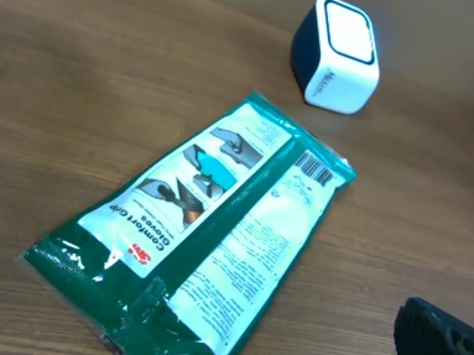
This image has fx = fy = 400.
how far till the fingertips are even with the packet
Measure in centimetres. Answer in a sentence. Ignoring sideways offset, the packet is ahead of the fingertips along the tool axis by 14.6 cm.
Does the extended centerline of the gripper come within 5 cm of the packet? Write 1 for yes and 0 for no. 0
